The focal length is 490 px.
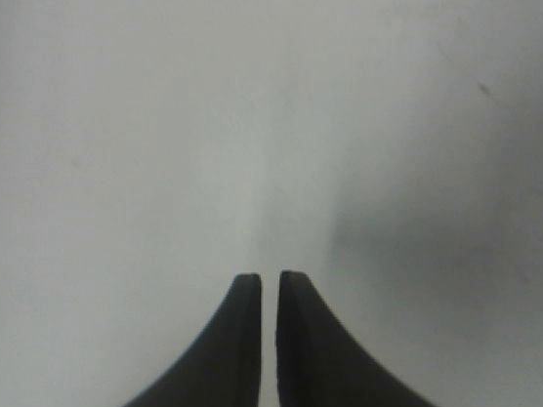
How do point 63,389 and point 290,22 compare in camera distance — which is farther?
point 63,389

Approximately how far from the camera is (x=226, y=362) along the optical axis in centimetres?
7.9

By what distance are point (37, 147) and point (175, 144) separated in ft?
0.211

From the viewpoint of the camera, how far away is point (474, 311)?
16.8 centimetres

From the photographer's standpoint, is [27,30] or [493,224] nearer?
[493,224]

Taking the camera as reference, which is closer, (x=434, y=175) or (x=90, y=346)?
(x=434, y=175)

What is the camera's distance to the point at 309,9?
17.2 cm

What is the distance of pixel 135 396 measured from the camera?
0.208 meters

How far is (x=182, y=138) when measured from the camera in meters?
0.189

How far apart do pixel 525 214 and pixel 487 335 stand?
4.3 centimetres

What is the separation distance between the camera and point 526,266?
0.533 ft

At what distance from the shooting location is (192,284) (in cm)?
19.4

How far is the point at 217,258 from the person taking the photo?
19.0cm

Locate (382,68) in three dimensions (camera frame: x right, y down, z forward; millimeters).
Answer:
(38, -47, 167)

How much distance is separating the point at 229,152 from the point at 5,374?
0.148 meters

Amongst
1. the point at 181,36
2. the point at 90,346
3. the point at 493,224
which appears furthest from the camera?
the point at 90,346

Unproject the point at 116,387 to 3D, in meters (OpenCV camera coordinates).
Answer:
(-0.065, 0.078, 0.210)

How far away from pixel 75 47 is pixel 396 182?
13.9 cm

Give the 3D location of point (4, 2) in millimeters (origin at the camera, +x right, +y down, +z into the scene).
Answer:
(-114, -86, 205)

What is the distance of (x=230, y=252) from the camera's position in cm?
18.8

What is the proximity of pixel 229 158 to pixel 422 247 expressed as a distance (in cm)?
7.7

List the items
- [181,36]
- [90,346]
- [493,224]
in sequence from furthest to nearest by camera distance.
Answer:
1. [90,346]
2. [181,36]
3. [493,224]

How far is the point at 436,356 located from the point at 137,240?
0.121 meters
